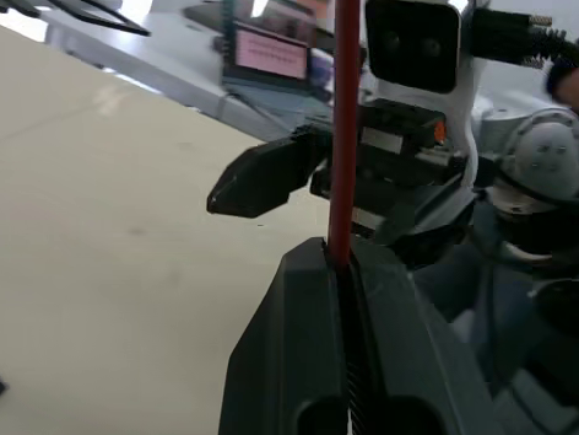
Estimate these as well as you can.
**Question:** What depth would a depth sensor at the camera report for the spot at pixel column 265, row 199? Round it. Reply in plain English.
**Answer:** The camera's distance to the spot at pixel column 265, row 199 comes out to 20 cm.

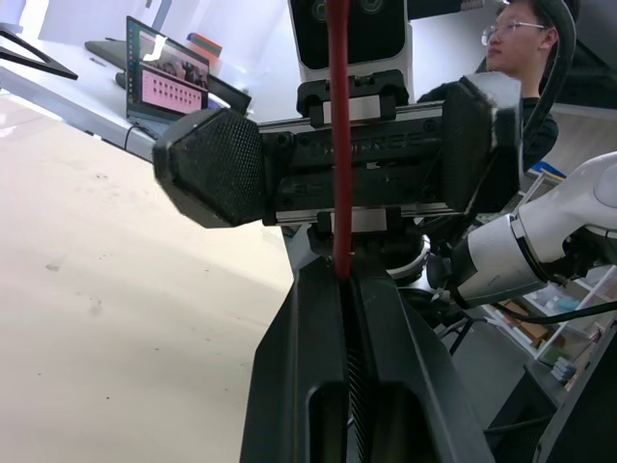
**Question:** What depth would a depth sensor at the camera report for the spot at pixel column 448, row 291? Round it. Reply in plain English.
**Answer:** The camera's distance to the spot at pixel column 448, row 291 comes out to 33 cm.

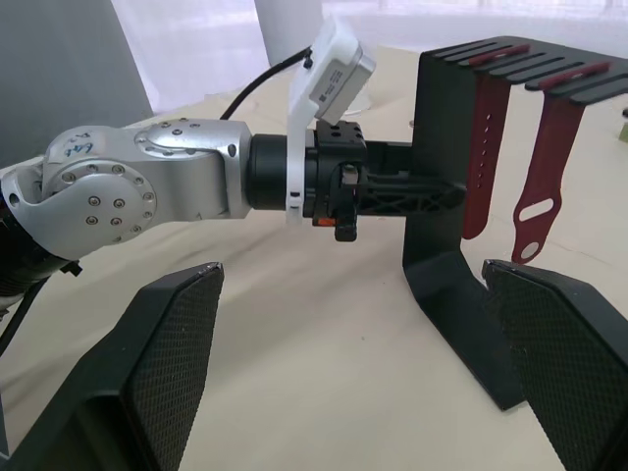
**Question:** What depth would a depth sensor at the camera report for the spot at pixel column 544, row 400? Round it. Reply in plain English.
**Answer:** The camera's distance to the spot at pixel column 544, row 400 comes out to 8 cm.

